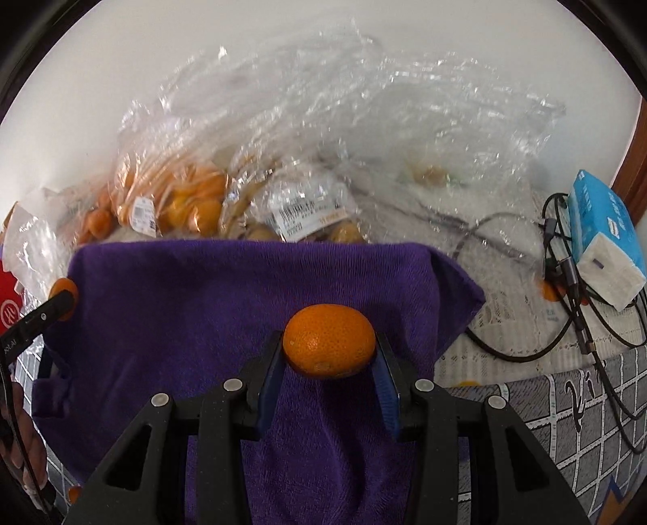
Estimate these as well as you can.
(1) Seen from the camera, which is farther off, the large orange @ (328, 341) or the purple towel @ (169, 316)?
Solution: purple towel
(2) I'm wondering how far the large orange @ (328, 341) is from the purple towel @ (169, 316). Answer in cm.
Solution: 13.1
(3) What width must the gripper clear to close on the large orange @ (328, 341) (cm)?
Solution: 3.9
